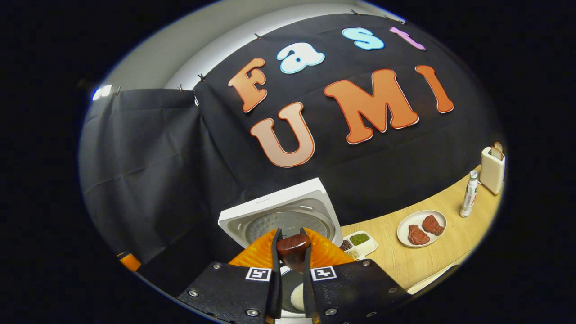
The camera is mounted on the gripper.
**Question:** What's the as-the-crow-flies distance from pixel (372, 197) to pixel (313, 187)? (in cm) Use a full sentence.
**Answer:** Taking depth into account, pixel (372, 197) and pixel (313, 187) are 56.0 cm apart.

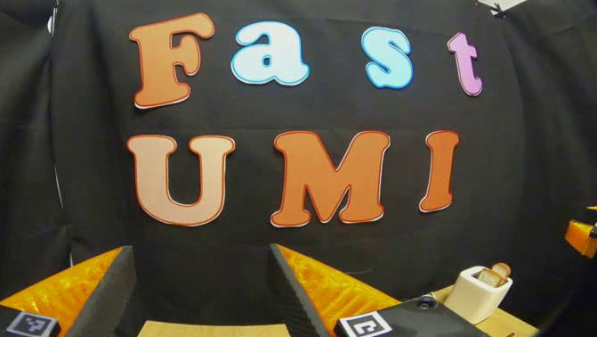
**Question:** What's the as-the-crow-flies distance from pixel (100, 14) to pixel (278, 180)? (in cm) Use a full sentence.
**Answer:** Taking depth into account, pixel (100, 14) and pixel (278, 180) are 80.8 cm apart.

